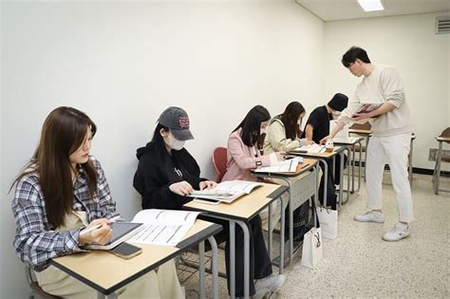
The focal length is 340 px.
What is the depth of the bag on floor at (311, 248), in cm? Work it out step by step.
Endpoints: (313, 227), (311, 268)
Actual span ~ 29.8 cm
Span in the image = sqrt((313 - 311)**2 + (268 - 227)**2) = 41 px
Distance from the camera = focal length * actual span / span in the image = 340 * 29.8 / 41 = 247.1 cm
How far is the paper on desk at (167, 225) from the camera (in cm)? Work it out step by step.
Endpoints: (132, 221), (193, 225)
Actual span ~ 25.5 cm
Span in the image = sqrt((193 - 132)**2 + (225 - 221)**2) = 61 px
Distance from the camera = focal length * actual span / span in the image = 340 * 25.5 / 61 = 142.1 cm
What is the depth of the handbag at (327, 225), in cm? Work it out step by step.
Endpoints: (327, 208), (327, 239)
Actual span ~ 26.3 cm
Span in the image = 239 - 208 = 31 px
Distance from the camera = focal length * actual span / span in the image = 340 * 26.3 / 31 = 288.5 cm
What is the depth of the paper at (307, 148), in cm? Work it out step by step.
Endpoints: (292, 150), (324, 150)
Actual span ~ 32.0 cm
Span in the image = 324 - 292 = 32 px
Distance from the camera = focal length * actual span / span in the image = 340 * 32.0 / 32 = 340.0 cm
